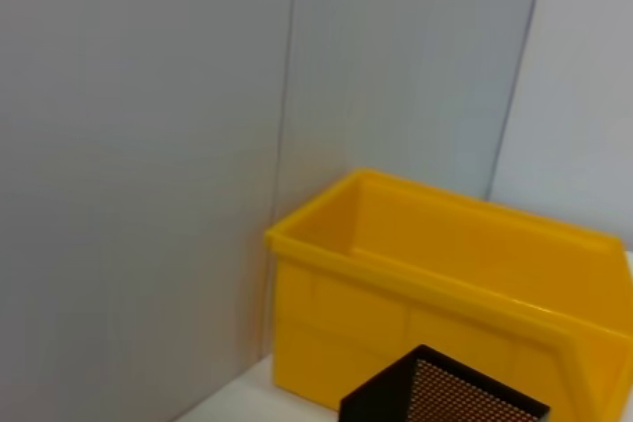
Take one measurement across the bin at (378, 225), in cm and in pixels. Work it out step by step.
True size ≈ 22.6 cm
Edge pixels: (276, 260), (632, 381)
Size in the image = √((632 − 276)² + (381 − 260)²) = 376 px
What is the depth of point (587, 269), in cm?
55.0
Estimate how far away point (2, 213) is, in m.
0.360
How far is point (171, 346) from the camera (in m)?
0.499
